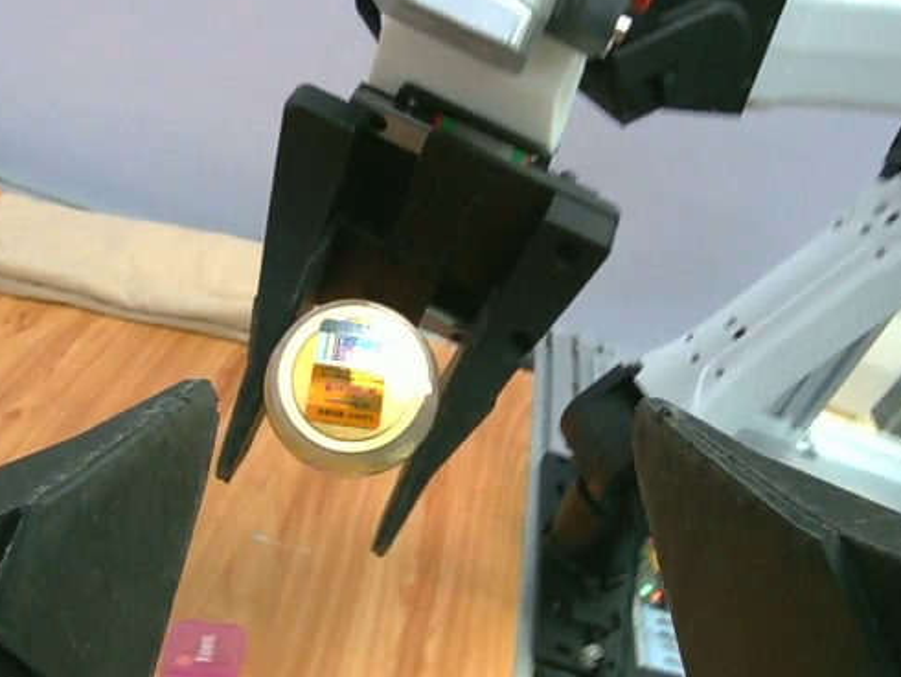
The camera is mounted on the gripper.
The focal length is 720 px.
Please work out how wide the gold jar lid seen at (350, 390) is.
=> About 4.3 centimeters
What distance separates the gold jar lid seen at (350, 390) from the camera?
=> About 17.5 centimeters
